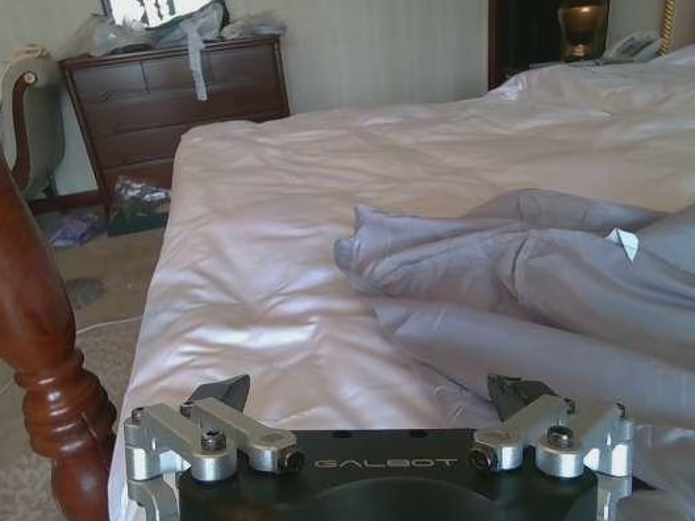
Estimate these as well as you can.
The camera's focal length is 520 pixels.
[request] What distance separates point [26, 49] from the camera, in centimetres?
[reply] The camera is 258.4 centimetres from point [26, 49].
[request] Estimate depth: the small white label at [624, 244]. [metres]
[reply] Close to 0.441 metres.
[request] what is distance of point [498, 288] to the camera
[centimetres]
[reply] That's 46.7 centimetres.
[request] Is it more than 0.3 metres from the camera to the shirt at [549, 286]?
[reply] Yes.
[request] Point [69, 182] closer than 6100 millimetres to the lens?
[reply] Yes.
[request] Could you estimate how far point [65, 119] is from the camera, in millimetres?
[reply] 3167 millimetres from the camera.
